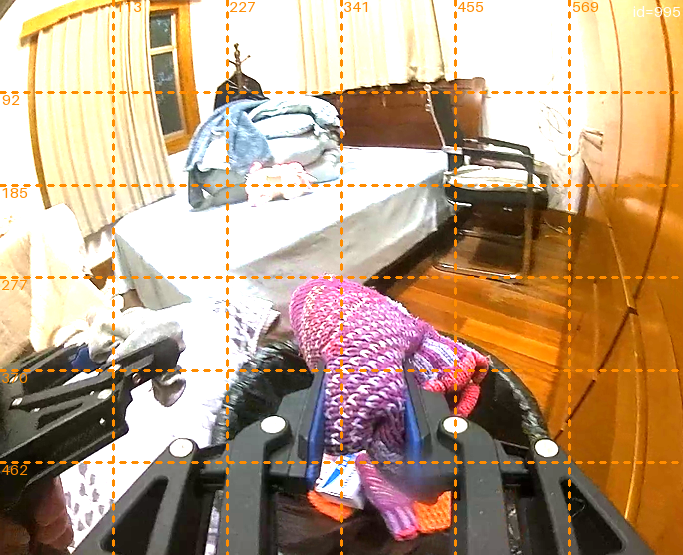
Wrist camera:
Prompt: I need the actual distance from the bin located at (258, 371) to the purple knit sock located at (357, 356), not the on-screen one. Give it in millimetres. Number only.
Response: 264

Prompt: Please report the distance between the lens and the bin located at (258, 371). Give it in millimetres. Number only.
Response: 338

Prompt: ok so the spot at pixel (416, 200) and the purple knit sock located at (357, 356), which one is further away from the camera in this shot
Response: spot at pixel (416, 200)

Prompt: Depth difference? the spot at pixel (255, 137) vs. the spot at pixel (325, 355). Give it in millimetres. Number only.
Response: 1257

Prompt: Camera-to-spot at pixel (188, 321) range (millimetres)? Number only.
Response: 505

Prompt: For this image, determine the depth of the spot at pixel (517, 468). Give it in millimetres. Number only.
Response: 59

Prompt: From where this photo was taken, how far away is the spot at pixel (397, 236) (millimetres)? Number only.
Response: 1338

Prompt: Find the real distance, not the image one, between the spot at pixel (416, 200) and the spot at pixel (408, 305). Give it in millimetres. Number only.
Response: 518

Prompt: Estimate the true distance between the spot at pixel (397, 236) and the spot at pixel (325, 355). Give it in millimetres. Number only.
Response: 1266

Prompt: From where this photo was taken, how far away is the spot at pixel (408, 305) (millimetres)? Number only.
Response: 1290

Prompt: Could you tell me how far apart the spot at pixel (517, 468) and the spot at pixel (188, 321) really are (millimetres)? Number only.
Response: 555

